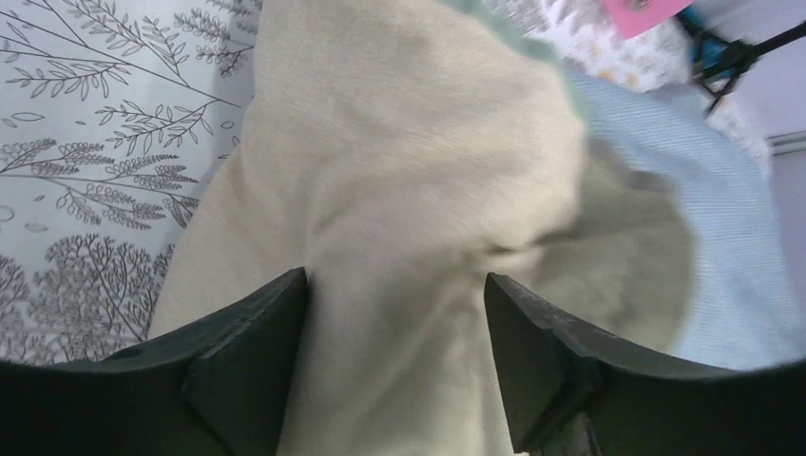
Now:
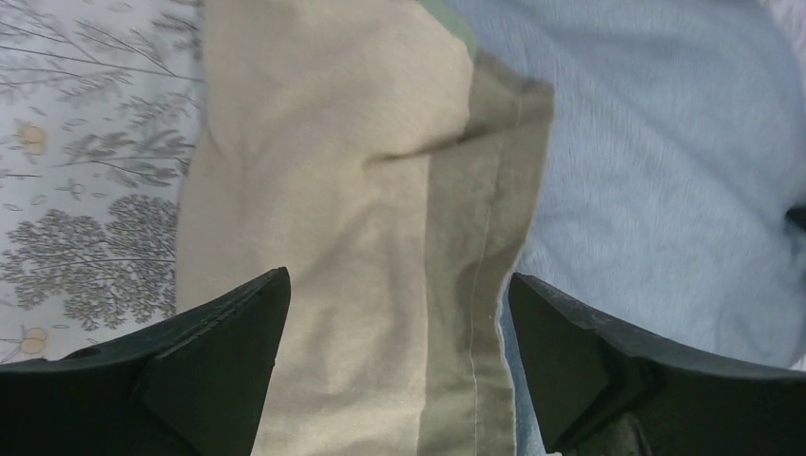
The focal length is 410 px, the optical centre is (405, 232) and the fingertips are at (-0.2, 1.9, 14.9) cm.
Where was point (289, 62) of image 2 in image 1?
[406, 106]
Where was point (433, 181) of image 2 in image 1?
[546, 285]
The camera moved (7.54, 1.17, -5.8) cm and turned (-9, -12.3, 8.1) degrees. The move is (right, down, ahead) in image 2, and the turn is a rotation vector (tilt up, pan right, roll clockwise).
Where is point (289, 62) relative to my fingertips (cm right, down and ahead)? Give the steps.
In image 1: (406, 106)
Lens distortion: small
Without the rotation = (406, 106) rotated by (9, 12.3, -8.1) degrees = (474, 23)
Disparity in x = 474 - 289 = 185 px
Pixels from centre = 474 - 405 = 69 px
Depth = (focal length * move right - pixels from centre * move ahead) / disparity = (410 * 7.54 - 69 * (-5.8)) / 185 = (3091.4 - (-400.2)) / 185 = 3491.6 / 185 = 18.9 cm
Right of the camera = (x - centre x) * depth / focal length = (289 - 405) * 18.9 / 410 = -5.3 cm
Down from the camera = (y - centre y) * depth / focal length = (62 - 232) * 18.9 / 410 = -7.8 cm
From the fingertips = (right, down, depth) - fingertips = (-5.3, -7.8, 18.9) - (-0.2, 1.9, 14.9) = (-5.1, -9.7, 4.0) cm
Between the fingers? no
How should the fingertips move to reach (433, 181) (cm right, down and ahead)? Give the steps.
In image 1: (546, 285)
Lens distortion: small
Without the rotation = (546, 285) rotated by (9, 12.3, -8.1) degrees = (655, 193)
Disparity in x = 655 - 433 = 222 px
Pixels from centre = 655 - 405 = 250 px
Depth = (focal length * move right - pixels from centre * move ahead) / disparity = (410 * 7.54 - 250 * (-5.8)) / 222 = (3091.4 - (-1450)) / 222 = 4541.4 / 222 = 20.5 cm
Right of the camera = (x - centre x) * depth / focal length = (433 - 405) * 20.5 / 410 = 1.4 cm
Down from the camera = (y - centre y) * depth / focal length = (181 - 232) * 20.5 / 410 = -2.5 cm
From the fingertips = (right, down, depth) - fingertips = (1.4, -2.5, 20.5) - (-0.2, 1.9, 14.9) = (1.6, -4.4, 5.6) cm
Between the fingers? no
